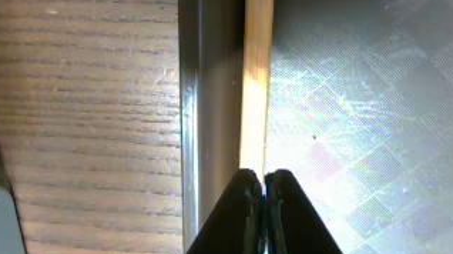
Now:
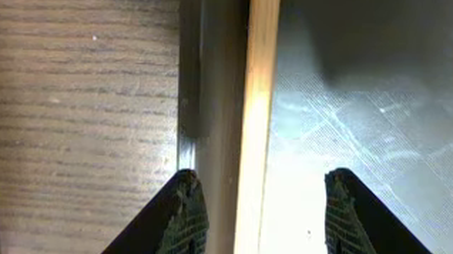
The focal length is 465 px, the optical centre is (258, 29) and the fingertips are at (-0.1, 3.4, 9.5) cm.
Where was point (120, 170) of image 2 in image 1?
[122, 83]
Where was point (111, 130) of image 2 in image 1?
[111, 41]
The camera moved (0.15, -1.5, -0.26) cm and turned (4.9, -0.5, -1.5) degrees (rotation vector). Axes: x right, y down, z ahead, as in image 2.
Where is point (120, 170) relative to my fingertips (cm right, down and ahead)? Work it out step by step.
In image 1: (122, 83)
Lens distortion: small
Without the rotation = (122, 83) rotated by (-4.9, 0.5, 1.5) degrees = (123, 120)
Parallax in y = 120 - 170 = -50 px
Pixels from centre = 120 - 29 = 91 px
Depth = (focal length * move down - pixels from centre * move ahead) / parallax = (465 * (-1.5) - 91 * (-0.26)) / (-50) = (-697.5 - (-23.66)) / (-50) = -673.84 / (-50) = 13.5 cm
Right of the camera = (x - centre x) * depth / focal length = (120 - 258) * 13.5 / 465 = -4.0 cm
Down from the camera = (y - centre y) * depth / focal length = (170 - 29) * 13.5 / 465 = 4.1 cm
From the fingertips = (right, down, depth) - fingertips = (-4.0, 4.1, 13.5) - (-0.1, 3.4, 9.5) = (-3.9, 0.7, 4.0) cm
Is that point where the fingertips would close? no
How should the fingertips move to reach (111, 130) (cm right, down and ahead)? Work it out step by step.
In image 1: (111, 41)
Lens distortion: small
Without the rotation = (111, 41) rotated by (-4.9, 0.5, 1.5) degrees = (114, 77)
Parallax in y = 77 - 130 = -53 px
Pixels from centre = 77 - 29 = 48 px
Depth = (focal length * move down - pixels from centre * move ahead) / parallax = (465 * (-1.5) - 48 * (-0.26)) / (-53) = (-697.5 - (-12.48)) / (-53) = -685.02 / (-53) = 12.9 cm
Right of the camera = (x - centre x) * depth / focal length = (111 - 258) * 12.9 / 465 = -4.1 cm
Down from the camera = (y - centre y) * depth / focal length = (130 - 29) * 12.9 / 465 = 2.8 cm
From the fingertips = (right, down, depth) - fingertips = (-4.1, 2.8, 12.9) - (-0.1, 3.4, 9.5) = (-4.0, -0.6, 3.4) cm
Is that point where the fingertips would close? no
